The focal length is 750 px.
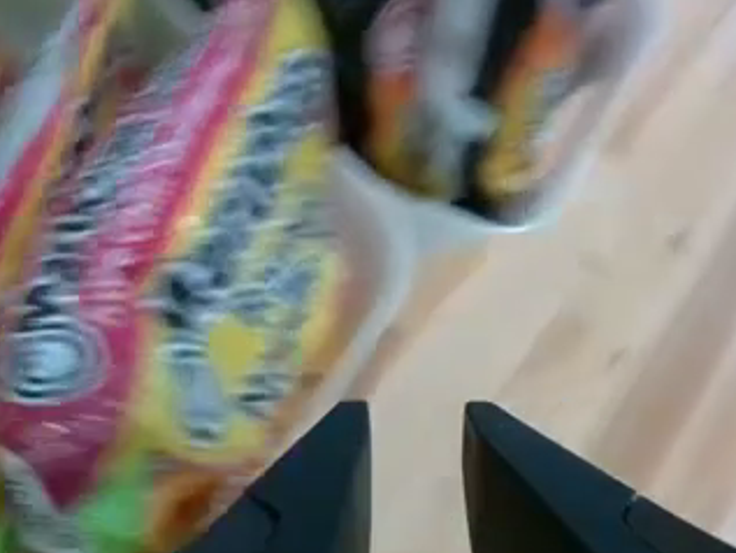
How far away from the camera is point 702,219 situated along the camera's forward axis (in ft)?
1.296

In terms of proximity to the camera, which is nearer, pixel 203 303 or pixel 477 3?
pixel 203 303

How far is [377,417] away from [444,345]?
43 mm

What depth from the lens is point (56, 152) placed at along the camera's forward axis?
0.152m

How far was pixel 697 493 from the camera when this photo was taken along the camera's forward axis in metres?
0.353

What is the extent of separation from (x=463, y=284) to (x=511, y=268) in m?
0.027

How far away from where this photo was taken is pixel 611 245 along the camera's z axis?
36.2cm

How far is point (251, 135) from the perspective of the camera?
0.535 feet

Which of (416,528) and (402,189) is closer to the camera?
(402,189)

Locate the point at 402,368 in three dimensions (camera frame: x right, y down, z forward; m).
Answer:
(0.014, 0.037, 0.298)

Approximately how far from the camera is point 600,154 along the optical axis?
372 millimetres

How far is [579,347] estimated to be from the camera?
340 mm

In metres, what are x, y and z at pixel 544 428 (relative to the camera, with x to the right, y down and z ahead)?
(0.075, 0.065, 0.322)

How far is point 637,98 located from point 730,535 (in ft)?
0.723

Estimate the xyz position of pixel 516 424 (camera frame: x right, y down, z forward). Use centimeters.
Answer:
(1.9, 1.9, 9.8)

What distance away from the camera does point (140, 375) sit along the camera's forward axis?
13.3cm

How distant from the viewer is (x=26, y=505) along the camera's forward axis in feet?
0.421

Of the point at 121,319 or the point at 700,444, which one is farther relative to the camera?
the point at 700,444

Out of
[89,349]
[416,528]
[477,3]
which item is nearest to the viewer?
[89,349]

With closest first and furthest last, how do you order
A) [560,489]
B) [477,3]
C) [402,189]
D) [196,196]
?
1. [560,489]
2. [196,196]
3. [477,3]
4. [402,189]

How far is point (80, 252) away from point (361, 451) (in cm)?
7.7

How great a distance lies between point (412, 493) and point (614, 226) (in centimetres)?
16.7

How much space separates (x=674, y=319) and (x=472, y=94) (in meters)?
0.210
